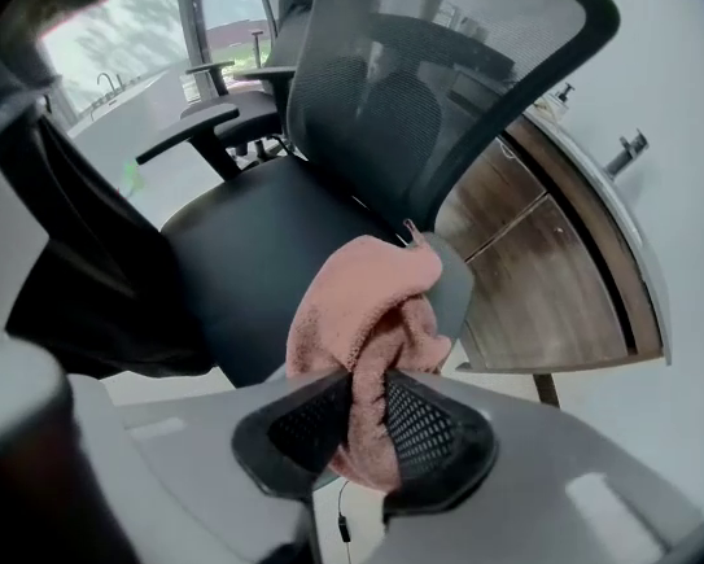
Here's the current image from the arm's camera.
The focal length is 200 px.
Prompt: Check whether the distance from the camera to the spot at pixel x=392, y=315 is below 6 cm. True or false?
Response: false

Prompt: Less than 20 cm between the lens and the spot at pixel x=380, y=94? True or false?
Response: false

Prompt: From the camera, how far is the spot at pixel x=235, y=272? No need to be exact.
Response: 37 cm

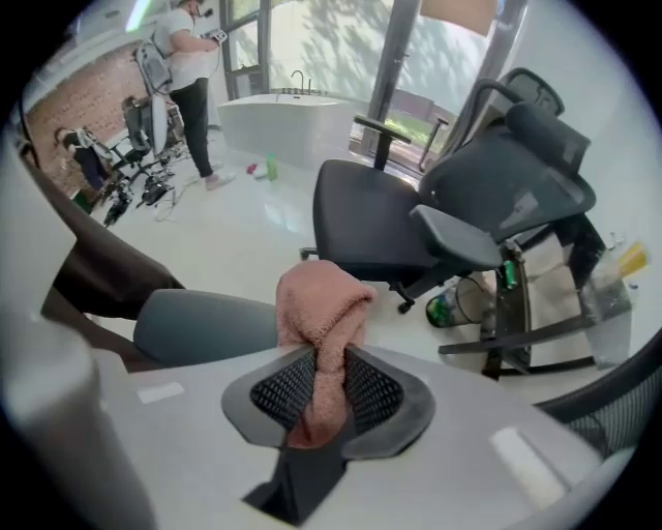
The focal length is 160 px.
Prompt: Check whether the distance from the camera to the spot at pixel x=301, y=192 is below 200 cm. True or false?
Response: true

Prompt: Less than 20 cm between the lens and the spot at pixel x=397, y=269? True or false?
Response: false

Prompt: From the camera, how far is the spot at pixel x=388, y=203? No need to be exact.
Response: 48 cm

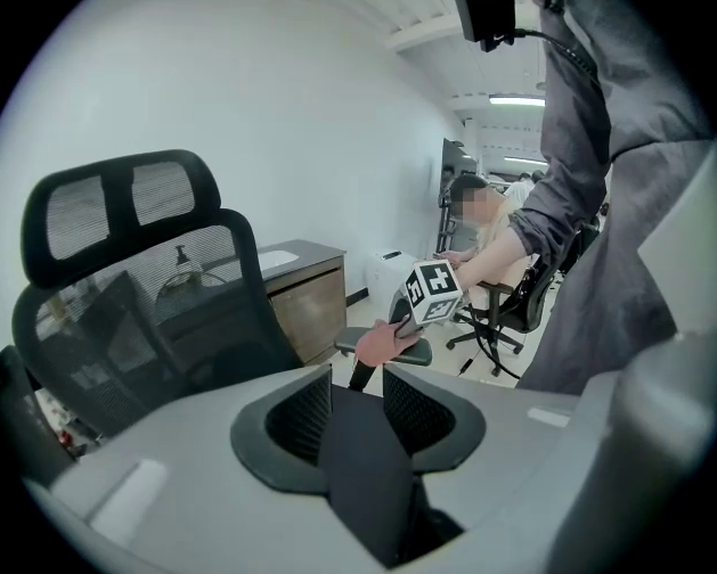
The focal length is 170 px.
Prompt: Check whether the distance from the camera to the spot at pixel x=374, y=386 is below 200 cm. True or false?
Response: true

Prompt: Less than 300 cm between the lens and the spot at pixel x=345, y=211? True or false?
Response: true

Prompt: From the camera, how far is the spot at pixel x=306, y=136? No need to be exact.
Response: 91 cm

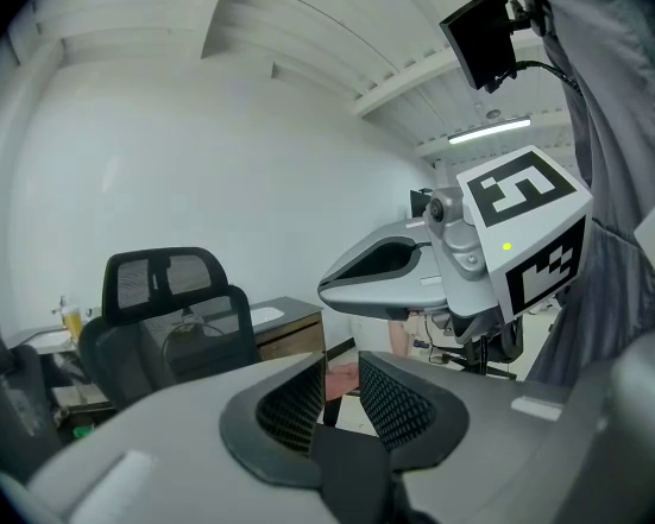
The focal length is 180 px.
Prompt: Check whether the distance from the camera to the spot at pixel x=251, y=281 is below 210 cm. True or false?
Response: true

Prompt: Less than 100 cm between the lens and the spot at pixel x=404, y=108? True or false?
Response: false

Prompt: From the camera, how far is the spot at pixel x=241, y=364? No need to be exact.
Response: 54 cm

